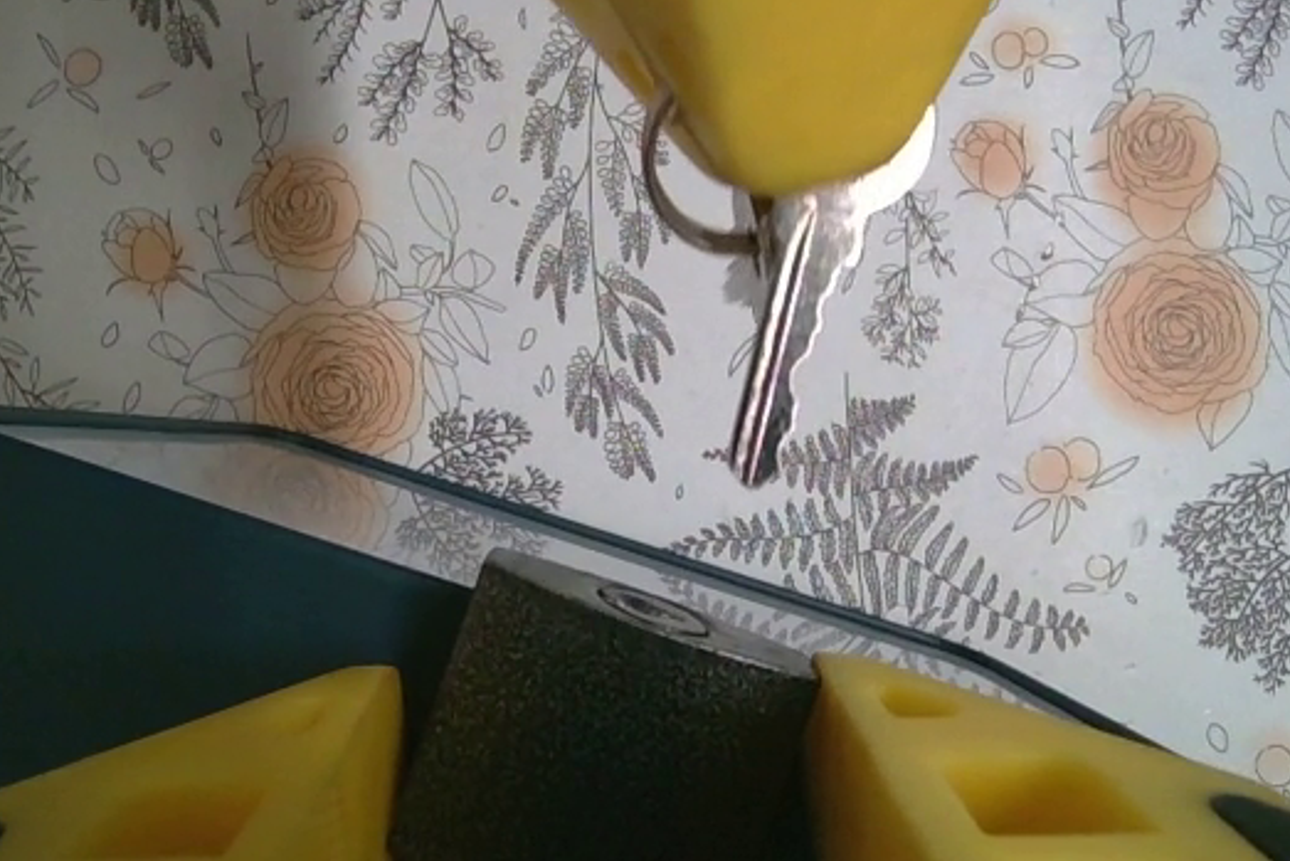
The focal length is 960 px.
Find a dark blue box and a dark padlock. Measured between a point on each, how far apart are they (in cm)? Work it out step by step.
Dark blue box: at (57, 622), depth ~ 9.8 cm
Dark padlock: at (612, 751), depth ~ 8.2 cm
Gap in the image plane ~ 5.7 cm
Depth gap = 9.8 - 8.2 = 1.6 cm
Total distance = sqrt(gap in the image plane**2 + depth gap**2) = sqrt(5.7**2 + 1.6**2) = 5.9 cm
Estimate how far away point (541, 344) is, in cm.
22.2
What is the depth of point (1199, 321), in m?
0.218
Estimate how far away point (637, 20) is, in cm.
7.2
